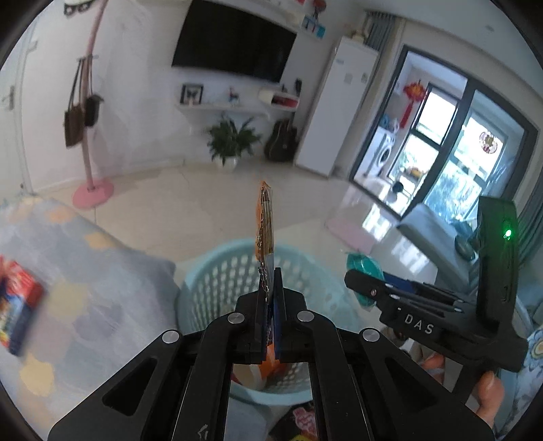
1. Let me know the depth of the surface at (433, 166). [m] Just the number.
1.78
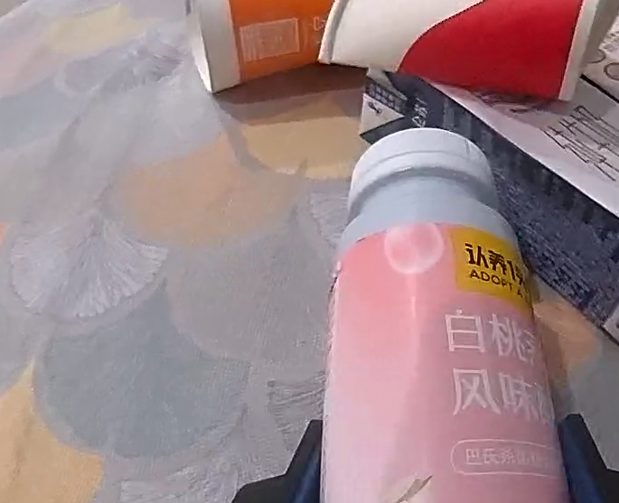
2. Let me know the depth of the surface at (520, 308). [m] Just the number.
0.10
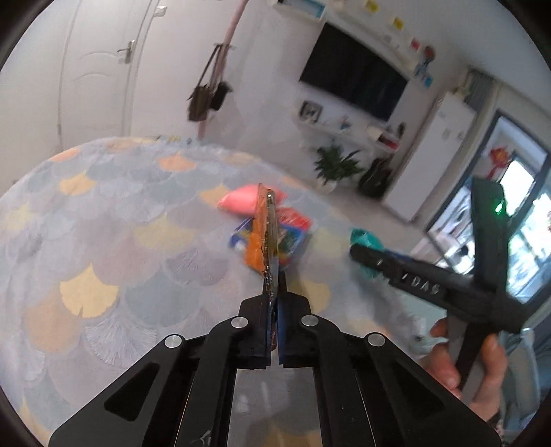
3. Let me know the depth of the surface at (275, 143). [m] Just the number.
1.81
